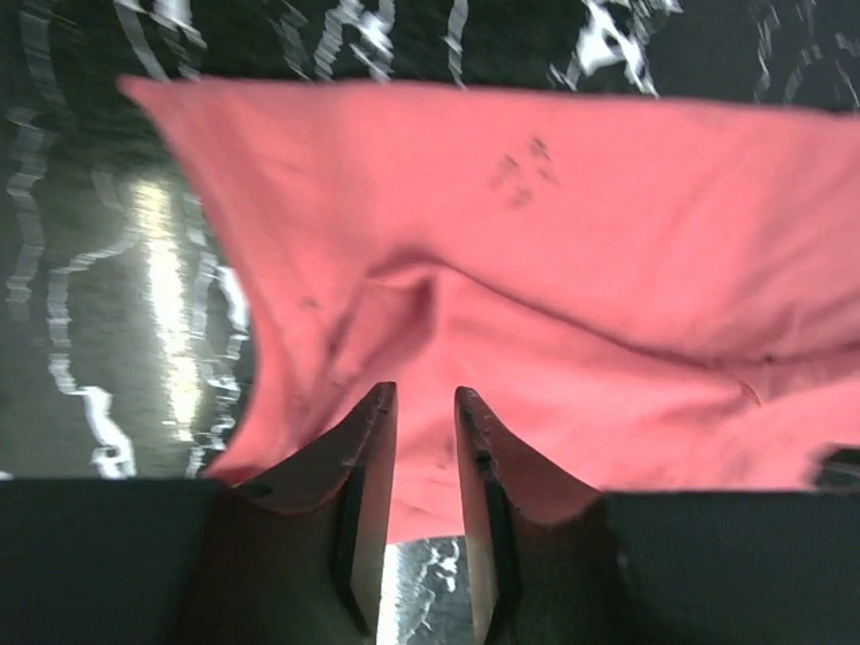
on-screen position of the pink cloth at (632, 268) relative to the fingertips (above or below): above
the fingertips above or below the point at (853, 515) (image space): above
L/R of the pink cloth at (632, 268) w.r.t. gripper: right
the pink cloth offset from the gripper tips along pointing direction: 0.092 meters
